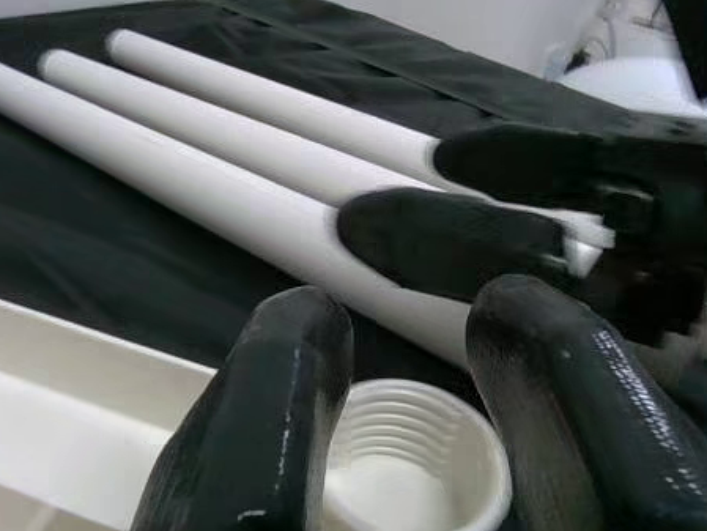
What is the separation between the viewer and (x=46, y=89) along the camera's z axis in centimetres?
38.3

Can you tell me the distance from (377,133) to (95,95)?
18.0 cm

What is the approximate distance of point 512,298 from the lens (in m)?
0.09

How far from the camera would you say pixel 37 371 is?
0.21m

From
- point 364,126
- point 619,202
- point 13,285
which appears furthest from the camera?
point 364,126

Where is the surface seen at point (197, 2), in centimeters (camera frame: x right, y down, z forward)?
(-15.3, -25.7, 63.3)

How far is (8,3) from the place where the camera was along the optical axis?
480 millimetres

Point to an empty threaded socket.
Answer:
(408, 473)

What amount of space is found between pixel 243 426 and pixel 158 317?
21.9 cm

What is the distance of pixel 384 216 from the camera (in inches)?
7.47

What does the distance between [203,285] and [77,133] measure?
13.4cm

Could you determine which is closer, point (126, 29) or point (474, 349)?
point (474, 349)

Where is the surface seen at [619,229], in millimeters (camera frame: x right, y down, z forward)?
(70, -10, 172)

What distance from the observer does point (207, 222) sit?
1.043ft

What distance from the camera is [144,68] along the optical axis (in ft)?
1.59

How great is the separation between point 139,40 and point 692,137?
44.0cm

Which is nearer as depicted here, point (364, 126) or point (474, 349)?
point (474, 349)

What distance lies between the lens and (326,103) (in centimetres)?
43.6
